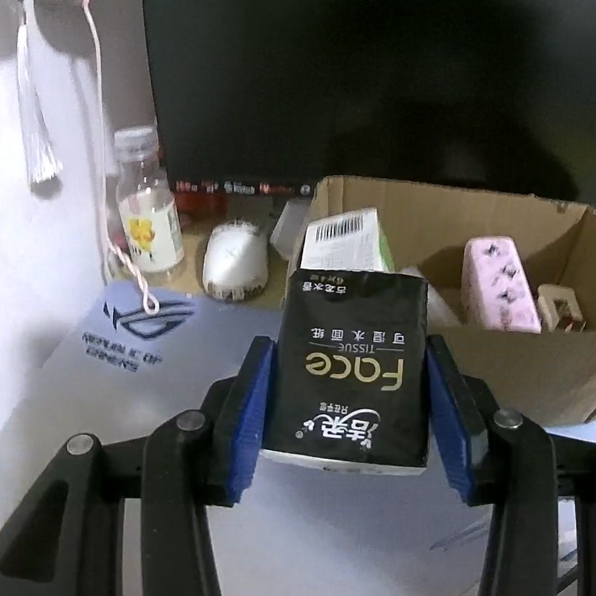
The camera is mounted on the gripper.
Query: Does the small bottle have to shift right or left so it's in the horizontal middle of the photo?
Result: Right
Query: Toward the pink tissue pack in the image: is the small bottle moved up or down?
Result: Down
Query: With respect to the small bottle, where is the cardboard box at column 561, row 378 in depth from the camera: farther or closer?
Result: Closer
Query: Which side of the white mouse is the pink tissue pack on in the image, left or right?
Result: Right
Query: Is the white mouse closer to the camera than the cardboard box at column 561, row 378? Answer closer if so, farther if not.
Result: Farther
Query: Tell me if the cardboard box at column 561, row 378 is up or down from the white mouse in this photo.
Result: Down
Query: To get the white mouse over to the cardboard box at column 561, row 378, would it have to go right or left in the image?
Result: Right
